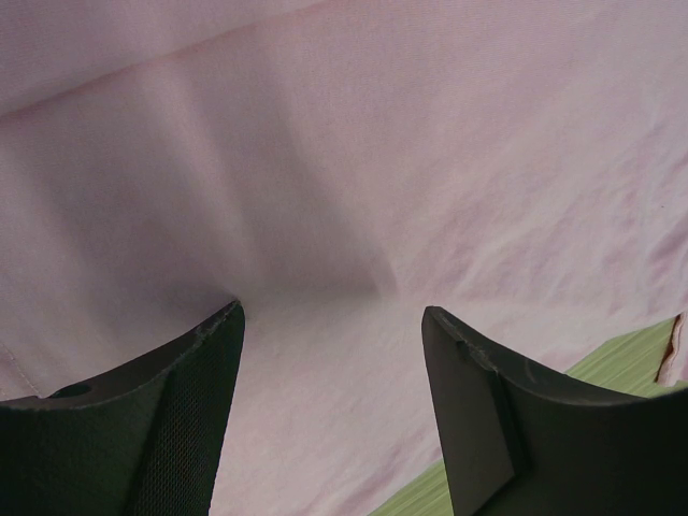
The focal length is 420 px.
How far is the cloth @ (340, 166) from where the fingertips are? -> Around 5.1 cm.
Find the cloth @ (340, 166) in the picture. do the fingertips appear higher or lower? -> Lower.
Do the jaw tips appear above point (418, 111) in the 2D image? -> No.
